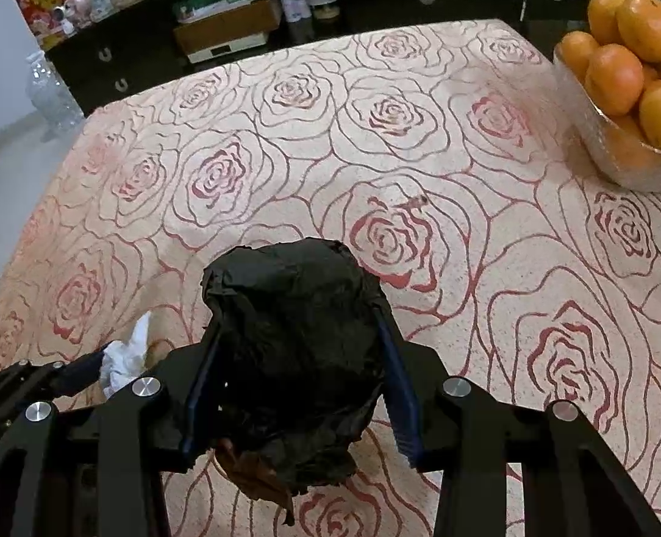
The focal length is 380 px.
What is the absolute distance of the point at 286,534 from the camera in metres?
0.156

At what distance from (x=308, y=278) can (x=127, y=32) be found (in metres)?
1.358

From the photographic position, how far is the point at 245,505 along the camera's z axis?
6.59 inches

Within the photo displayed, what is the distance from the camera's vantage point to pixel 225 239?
0.272 metres

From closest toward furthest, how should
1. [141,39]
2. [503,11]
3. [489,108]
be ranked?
[489,108]
[503,11]
[141,39]

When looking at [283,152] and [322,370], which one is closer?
[322,370]

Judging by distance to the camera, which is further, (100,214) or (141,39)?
(141,39)

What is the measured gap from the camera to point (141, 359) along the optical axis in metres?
0.204

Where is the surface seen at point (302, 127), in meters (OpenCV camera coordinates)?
(-0.025, -0.131, 0.333)

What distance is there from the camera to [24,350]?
24.3cm

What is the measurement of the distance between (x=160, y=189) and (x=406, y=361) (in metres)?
0.308

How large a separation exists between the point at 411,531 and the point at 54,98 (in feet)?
6.542

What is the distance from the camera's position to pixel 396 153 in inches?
11.39

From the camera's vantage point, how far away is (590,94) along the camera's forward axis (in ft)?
0.620

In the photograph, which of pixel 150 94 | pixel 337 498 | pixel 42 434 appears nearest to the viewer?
pixel 42 434

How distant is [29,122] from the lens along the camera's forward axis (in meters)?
1.583

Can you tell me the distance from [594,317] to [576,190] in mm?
104

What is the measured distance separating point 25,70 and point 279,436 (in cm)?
231.3

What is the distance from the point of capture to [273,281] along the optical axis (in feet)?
0.324

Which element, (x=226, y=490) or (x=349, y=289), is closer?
(x=349, y=289)

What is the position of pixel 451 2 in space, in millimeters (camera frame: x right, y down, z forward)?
(397, -806, 908)

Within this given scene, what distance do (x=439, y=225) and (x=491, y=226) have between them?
0.117ft

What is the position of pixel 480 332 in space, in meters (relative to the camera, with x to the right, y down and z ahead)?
(0.085, 0.037, 0.199)
